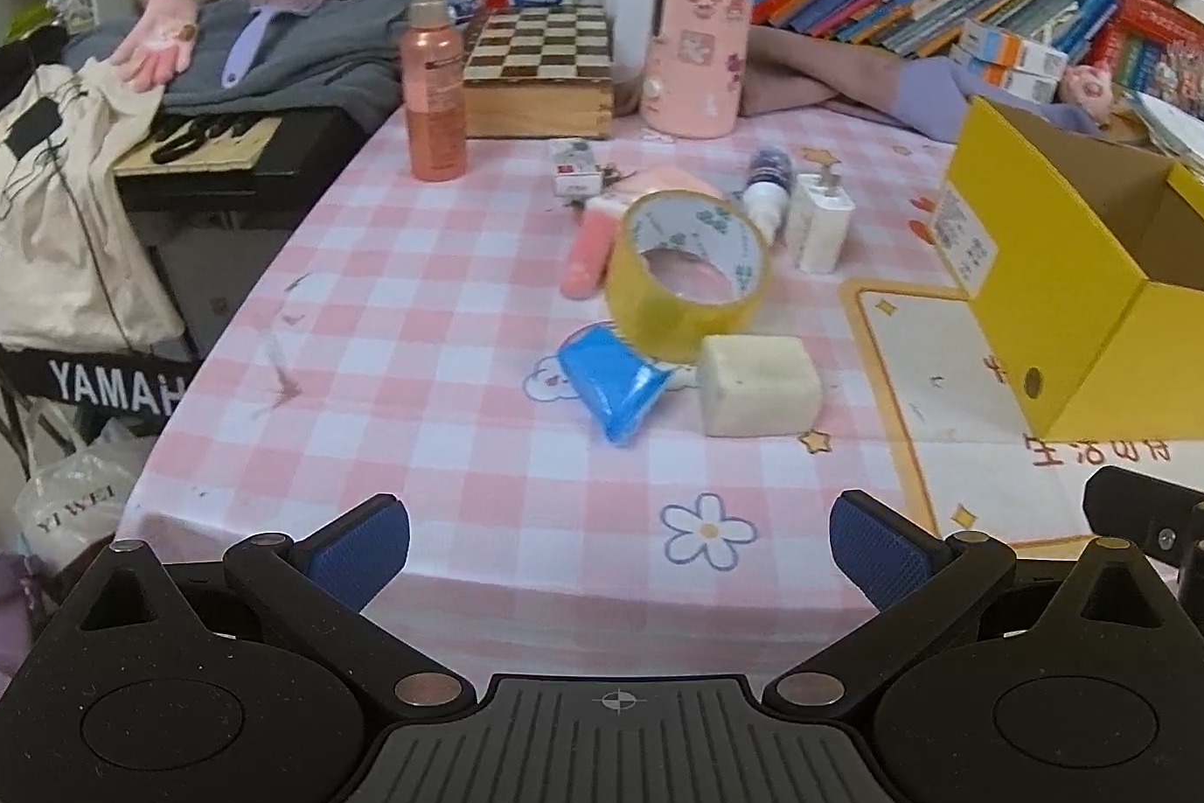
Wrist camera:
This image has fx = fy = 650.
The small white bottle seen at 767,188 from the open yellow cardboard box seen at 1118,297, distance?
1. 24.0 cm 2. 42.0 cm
1
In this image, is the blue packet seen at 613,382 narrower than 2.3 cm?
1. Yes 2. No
2
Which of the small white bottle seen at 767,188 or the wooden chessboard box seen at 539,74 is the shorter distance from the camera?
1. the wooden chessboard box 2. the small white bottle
2
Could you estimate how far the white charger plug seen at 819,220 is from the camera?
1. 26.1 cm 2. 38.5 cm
2
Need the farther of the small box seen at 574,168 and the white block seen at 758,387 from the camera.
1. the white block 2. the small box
2
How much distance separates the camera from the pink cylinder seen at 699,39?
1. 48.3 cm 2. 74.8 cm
1
